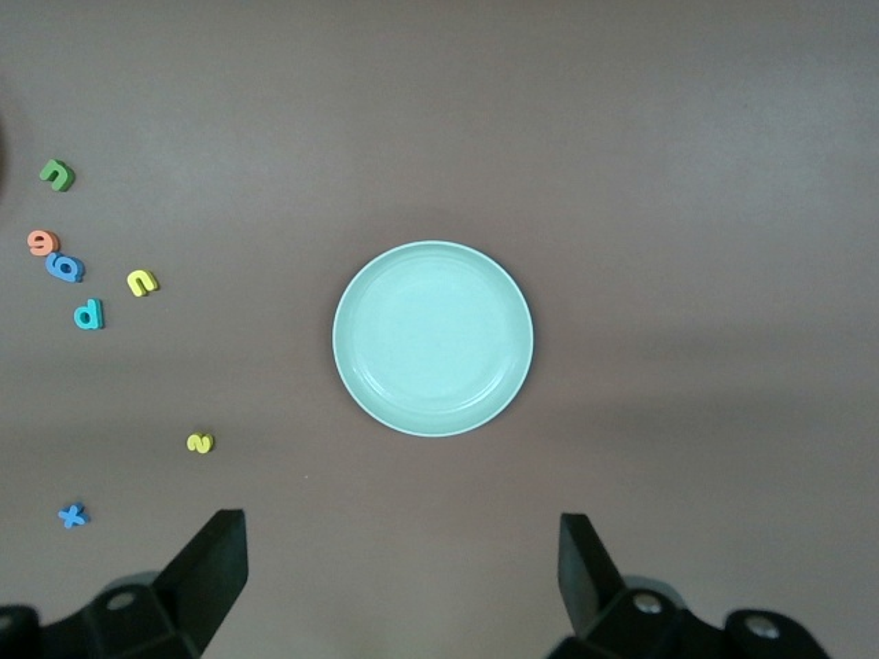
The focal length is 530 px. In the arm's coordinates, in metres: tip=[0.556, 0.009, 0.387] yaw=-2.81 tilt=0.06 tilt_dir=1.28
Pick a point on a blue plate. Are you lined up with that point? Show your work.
Blue plate: pixel (431, 328)
Going straight down, the gripper lands at: (441, 328)
Offset right in the image ≈ -0.009 m
Offset up in the image ≈ 0.000 m
Image right, in the arm's axes = (cos(yaw), sin(yaw)) = (cos(-2.81), sin(-2.81)) = (-0.946, -0.326)
Image up, in the arm's axes = (-sin(yaw), cos(yaw)) = (0.326, -0.946)
Move = offset right × image right + offset up × image up = -0.009 × (-0.946, -0.326) + 0.000 × (0.326, -0.946) = (0.009, 0.003) m
New position = tip + move = (0.556, 0.009) + (0.009, 0.003) = (0.565, 0.012) m
Length of the move = √(0.009² + 0.003²) = 0.009 m
Lined up (within 0.02 m)? 0.009 < 0.02, so yes
